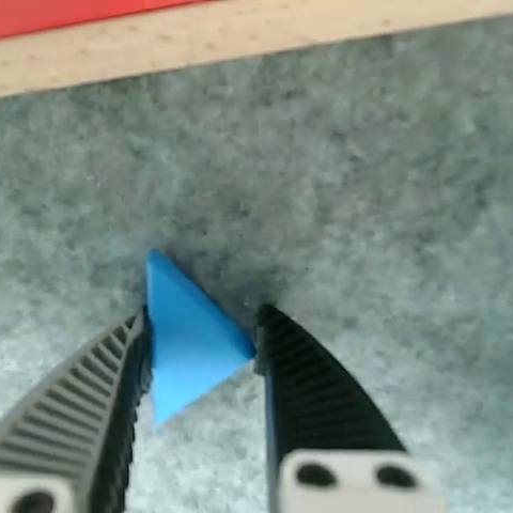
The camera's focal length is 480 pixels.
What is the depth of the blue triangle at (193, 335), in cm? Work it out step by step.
True span: about 2.2 cm
Edge pixels: (152, 337), (245, 333)
Span in pixels = sqrt((245 - 152)^2 + (337 - 333)^2) = 93 px
Depth = focal length * true span / span in pixels = 480 * 2.2 / 93 = 11.4 cm
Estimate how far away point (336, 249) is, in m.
0.105
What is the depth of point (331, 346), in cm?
11.8
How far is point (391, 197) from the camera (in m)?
0.100
